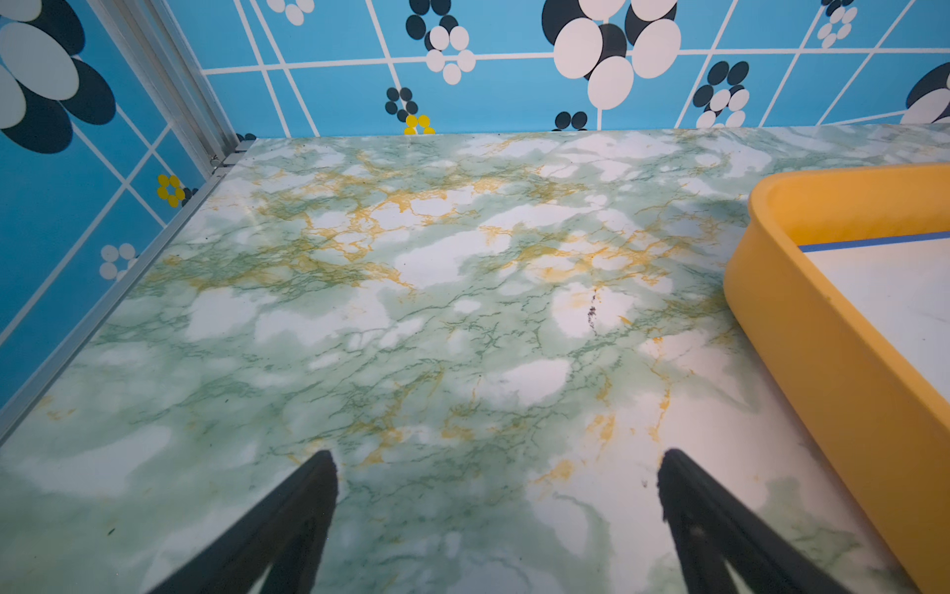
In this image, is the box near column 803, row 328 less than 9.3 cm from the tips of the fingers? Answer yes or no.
No.
